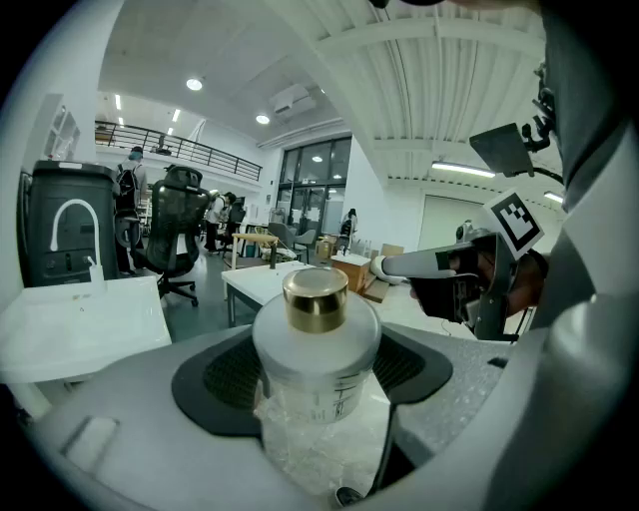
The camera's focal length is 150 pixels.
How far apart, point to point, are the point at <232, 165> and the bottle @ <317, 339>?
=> ~720 centimeters
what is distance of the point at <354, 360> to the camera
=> ~7 centimeters
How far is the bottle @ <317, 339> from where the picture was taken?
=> ~8 centimeters
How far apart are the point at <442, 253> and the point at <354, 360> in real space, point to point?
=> ~14 centimeters
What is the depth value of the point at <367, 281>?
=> ~288 centimeters
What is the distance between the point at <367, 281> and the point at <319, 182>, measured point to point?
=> ~406 centimeters
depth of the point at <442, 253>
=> ~13 centimeters
